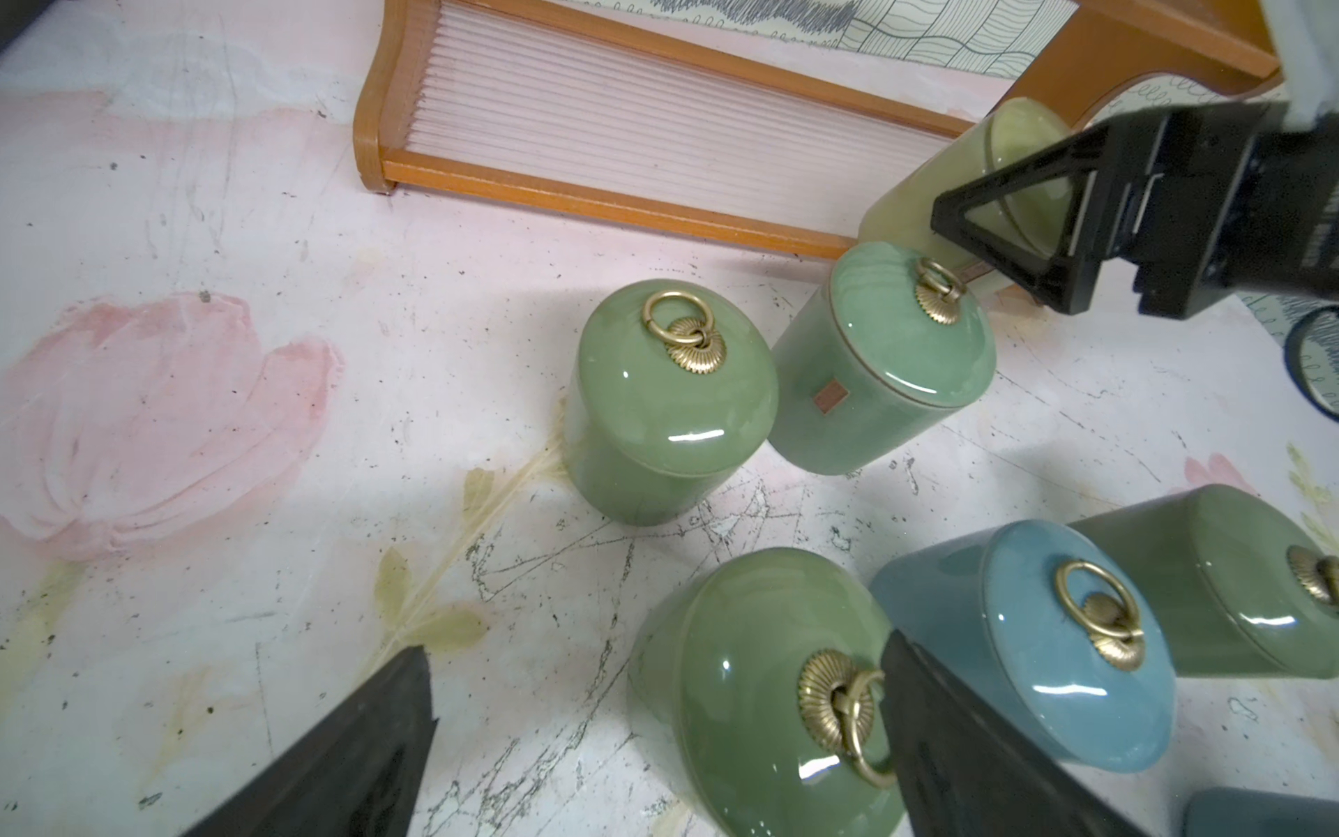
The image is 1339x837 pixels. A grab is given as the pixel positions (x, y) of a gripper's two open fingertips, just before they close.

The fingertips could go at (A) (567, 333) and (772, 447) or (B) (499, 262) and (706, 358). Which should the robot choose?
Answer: A

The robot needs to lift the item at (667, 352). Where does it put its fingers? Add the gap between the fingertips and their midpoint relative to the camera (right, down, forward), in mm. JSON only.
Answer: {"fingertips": [[568, 329], [771, 456]], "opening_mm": 90, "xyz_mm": [4, -5, 180]}

